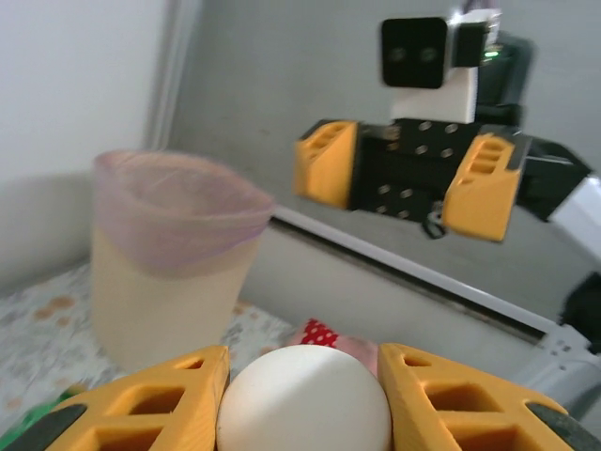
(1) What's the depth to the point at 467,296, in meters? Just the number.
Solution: 0.794
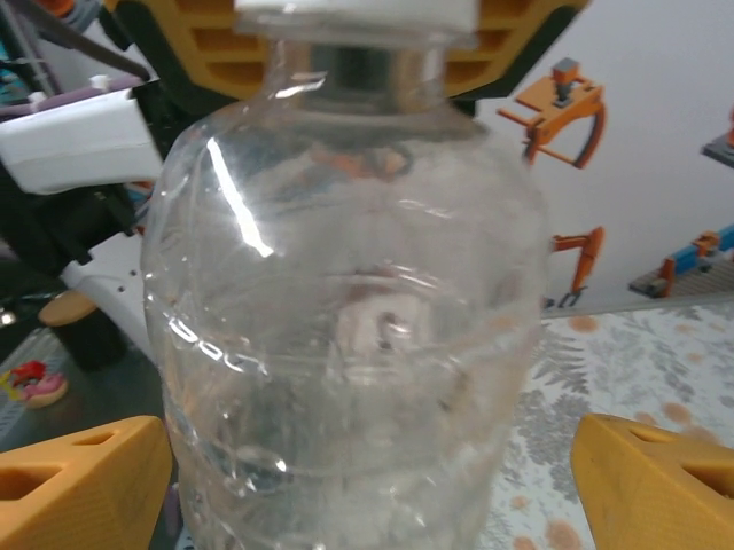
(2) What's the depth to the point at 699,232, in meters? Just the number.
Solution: 0.696
